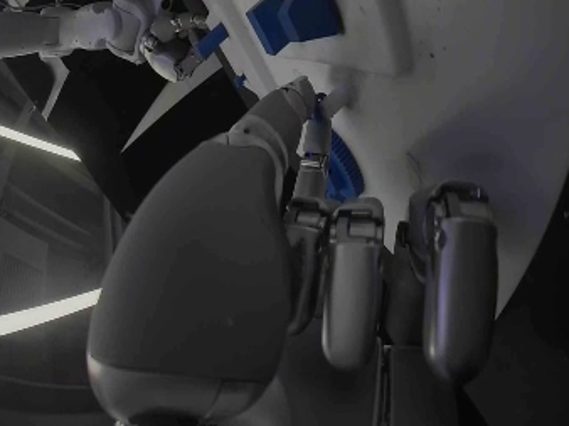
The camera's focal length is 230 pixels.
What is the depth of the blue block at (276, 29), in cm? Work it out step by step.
Real size ≈ 2.2 cm
Endpoints: (262, 0), (285, 46)
Apparent size = sqrt((285 - 262)^2 + (46 - 0)^2) = 51 px
Depth = focal length * real size / apparent size = 230 * 2.2 / 51 = 9.9 cm
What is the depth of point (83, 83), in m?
1.076
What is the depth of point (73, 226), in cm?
205.6
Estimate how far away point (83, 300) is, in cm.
120.0
